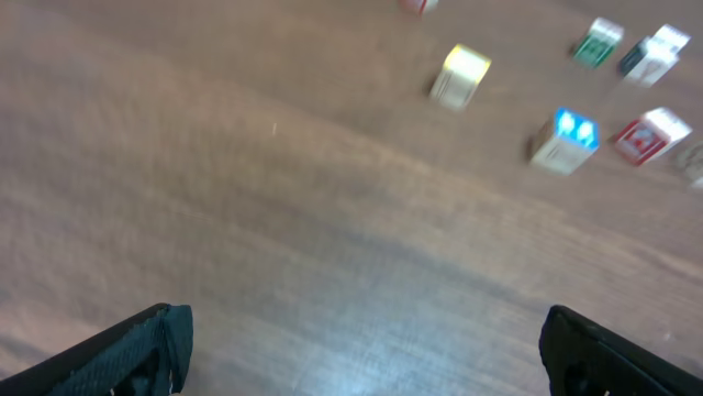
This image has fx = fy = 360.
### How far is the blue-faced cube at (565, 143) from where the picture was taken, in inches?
roughly 9 in

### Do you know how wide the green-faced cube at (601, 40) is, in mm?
roughly 30 mm

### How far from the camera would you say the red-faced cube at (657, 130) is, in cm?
roughly 27 cm

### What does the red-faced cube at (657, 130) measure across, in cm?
roughly 3 cm

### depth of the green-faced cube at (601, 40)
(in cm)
roughly 36 cm

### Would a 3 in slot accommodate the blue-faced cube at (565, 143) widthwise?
yes

